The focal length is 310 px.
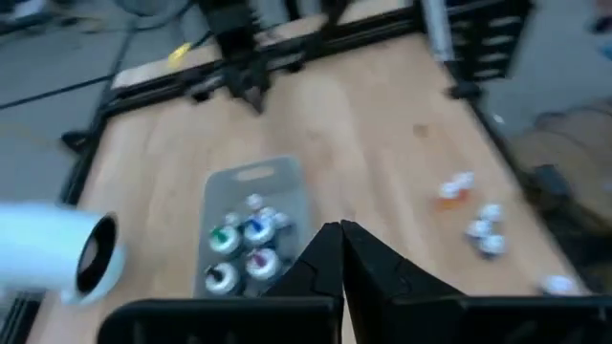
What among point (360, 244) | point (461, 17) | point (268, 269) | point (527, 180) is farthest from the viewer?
point (461, 17)

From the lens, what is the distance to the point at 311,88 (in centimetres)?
62.2

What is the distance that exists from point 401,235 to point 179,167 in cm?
41.2

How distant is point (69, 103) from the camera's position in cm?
236.3

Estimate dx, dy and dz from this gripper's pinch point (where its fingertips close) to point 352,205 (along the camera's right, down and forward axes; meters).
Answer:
(0.054, 0.026, 0.348)

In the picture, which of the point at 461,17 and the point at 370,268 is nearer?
the point at 370,268

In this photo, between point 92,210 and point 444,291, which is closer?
point 444,291

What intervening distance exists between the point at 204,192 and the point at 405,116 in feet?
1.149

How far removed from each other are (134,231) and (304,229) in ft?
0.970

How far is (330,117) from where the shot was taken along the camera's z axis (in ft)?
1.859

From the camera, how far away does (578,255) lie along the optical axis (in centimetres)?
35.3

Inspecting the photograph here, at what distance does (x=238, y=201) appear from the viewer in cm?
49.6

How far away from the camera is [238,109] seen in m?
0.634

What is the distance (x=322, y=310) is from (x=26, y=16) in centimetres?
480.6

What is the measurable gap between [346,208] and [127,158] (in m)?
0.463

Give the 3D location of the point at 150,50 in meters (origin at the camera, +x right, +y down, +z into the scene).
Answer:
(-1.310, -1.042, 2.552)

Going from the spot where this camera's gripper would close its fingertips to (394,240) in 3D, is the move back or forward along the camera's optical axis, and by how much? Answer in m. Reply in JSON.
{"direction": "forward", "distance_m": 0.306}

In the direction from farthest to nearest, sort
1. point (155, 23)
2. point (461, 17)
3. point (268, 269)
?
point (155, 23), point (461, 17), point (268, 269)

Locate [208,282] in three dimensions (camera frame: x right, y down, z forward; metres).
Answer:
(-0.105, 0.113, 0.326)

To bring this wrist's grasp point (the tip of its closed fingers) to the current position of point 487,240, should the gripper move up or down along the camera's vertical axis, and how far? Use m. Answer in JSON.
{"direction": "down", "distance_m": 0.055}

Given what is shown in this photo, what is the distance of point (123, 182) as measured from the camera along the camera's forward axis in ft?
1.933

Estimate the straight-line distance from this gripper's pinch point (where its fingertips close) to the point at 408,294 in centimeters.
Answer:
5.2

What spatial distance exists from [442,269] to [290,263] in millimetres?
196

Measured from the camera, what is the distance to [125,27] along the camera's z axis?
2901mm

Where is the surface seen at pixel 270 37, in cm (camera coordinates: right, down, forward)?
(-9.0, -32.5, 72.7)

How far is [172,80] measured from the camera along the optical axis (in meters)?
0.718

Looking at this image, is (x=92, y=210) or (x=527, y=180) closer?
(x=527, y=180)
